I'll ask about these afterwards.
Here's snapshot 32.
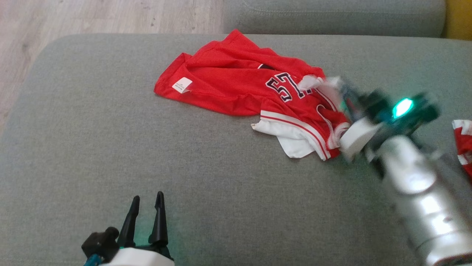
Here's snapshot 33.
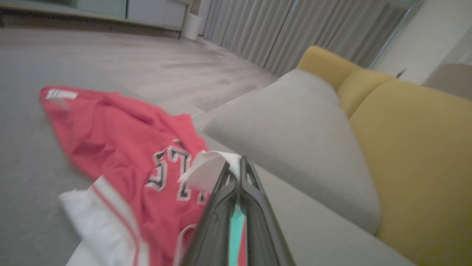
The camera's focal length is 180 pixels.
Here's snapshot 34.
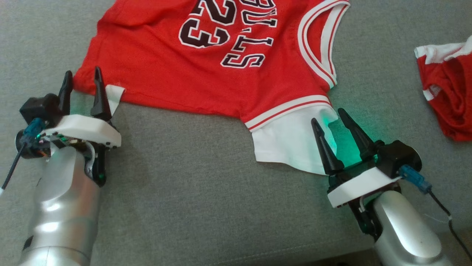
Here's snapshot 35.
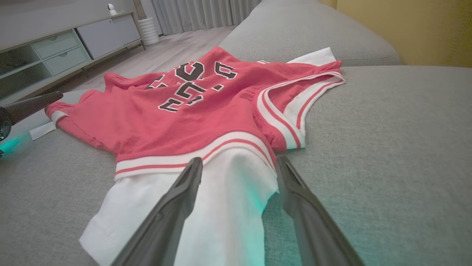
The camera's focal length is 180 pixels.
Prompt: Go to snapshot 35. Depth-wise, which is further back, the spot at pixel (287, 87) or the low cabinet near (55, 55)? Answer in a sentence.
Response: The low cabinet near (55, 55) is the farther one.

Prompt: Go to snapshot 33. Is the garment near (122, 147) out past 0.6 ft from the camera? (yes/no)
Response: Yes

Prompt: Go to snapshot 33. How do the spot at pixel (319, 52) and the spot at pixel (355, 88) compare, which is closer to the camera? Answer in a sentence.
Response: I'd say the spot at pixel (355, 88).

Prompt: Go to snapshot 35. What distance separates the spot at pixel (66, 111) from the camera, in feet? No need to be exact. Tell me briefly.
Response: 1 ft from the camera.

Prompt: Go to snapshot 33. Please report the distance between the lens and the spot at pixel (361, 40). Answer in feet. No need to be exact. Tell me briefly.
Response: Somewhere near 9 ft.

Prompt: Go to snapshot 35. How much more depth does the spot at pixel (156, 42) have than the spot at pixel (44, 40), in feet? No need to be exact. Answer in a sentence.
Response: It's 5 ft farther away.

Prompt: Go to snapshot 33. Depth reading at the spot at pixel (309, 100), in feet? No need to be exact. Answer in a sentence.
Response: The depth is 3 ft.

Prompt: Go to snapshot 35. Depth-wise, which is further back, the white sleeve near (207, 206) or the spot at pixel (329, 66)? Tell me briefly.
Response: Farther: the spot at pixel (329, 66)

